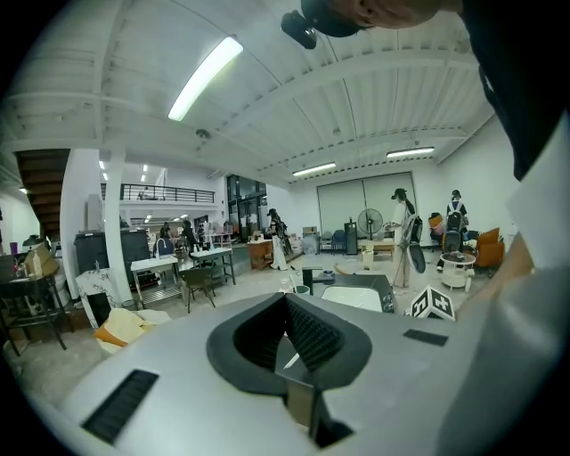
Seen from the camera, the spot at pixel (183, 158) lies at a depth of 220.3 centimetres.
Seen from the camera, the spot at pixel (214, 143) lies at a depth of 204.7 centimetres.
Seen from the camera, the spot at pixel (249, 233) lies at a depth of 575.5 centimetres.
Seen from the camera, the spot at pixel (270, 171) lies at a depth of 396.8 centimetres.
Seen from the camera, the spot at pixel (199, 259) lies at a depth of 211.2 centimetres.
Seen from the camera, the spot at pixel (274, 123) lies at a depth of 198.3 centimetres.
